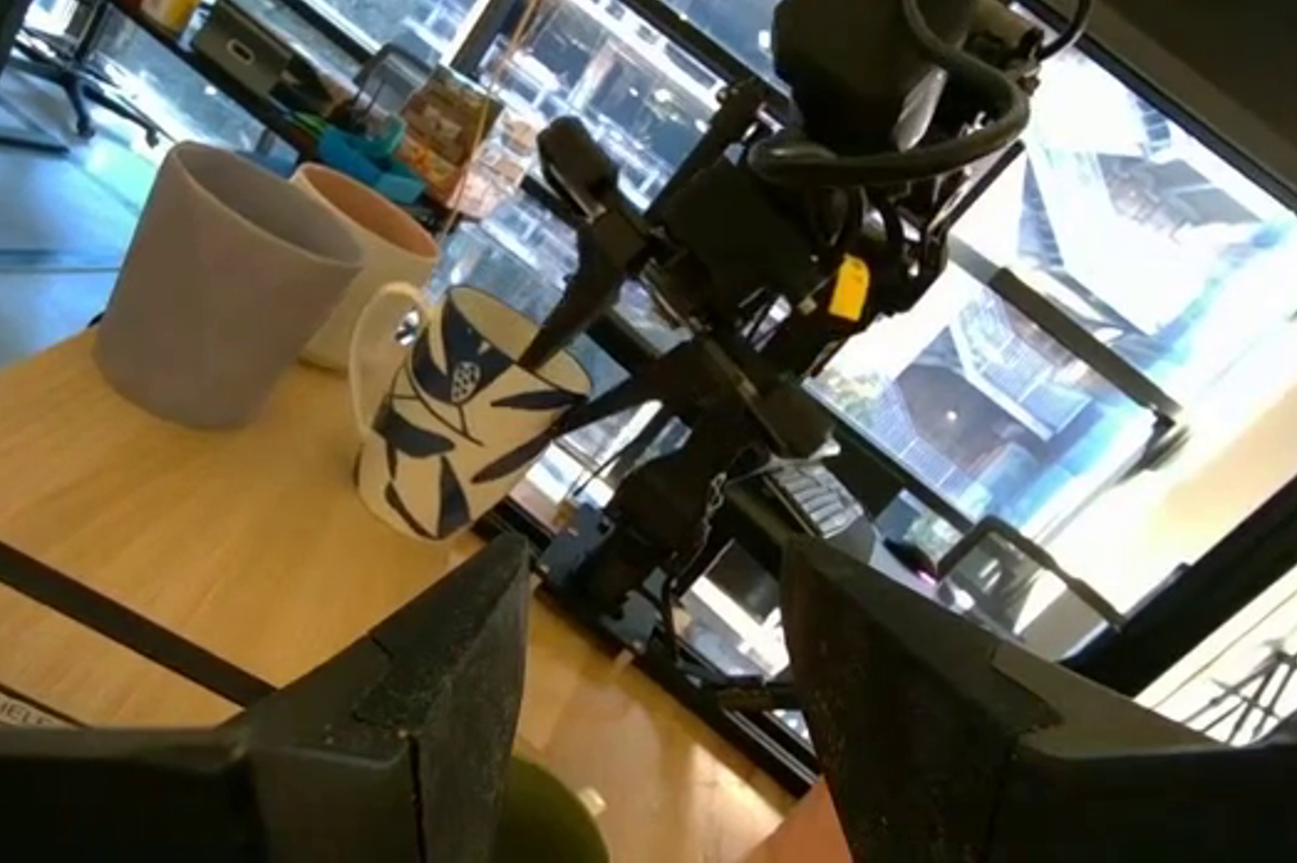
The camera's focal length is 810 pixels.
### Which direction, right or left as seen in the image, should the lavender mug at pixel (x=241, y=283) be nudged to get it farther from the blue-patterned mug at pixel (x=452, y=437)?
Left

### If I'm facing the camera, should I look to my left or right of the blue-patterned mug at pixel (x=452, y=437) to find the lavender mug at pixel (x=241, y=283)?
Right

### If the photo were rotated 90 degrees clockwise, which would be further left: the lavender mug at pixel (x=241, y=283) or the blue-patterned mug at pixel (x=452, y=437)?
The blue-patterned mug

